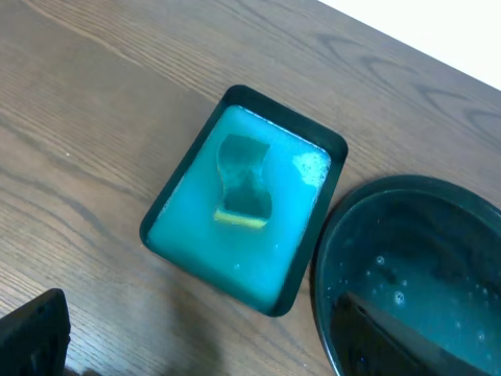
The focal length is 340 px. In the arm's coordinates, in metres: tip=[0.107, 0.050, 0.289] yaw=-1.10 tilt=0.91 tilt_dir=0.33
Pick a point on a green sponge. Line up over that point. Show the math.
Green sponge: pixel (245, 207)
Where the gripper would land: (152, 337)
Gap right in the picture ≈ 0.102 m
Gap up in the picture ≈ 0.147 m
Picture right, in the arm's axes = (cos(yaw), sin(yaw)) = (cos(-1.10), sin(-1.10)) = (0.454, -0.891)
Picture up, in the arm's axes = (-sin(yaw), cos(yaw)) = (0.891, 0.454)
Move = gap right * picture right + gap up * picture up = 0.102 * (0.454, -0.891) + 0.147 * (0.891, 0.454) = (0.177, -0.024) m
New position = tip + move = (0.107, 0.050) + (0.177, -0.024) = (0.284, 0.026) m
Distance to move = sqrt(0.177^2 + (-0.024)^2) = 0.179 m
Lined up to begin with (within 0.02 m)? 0.179 >= 0.02, so no
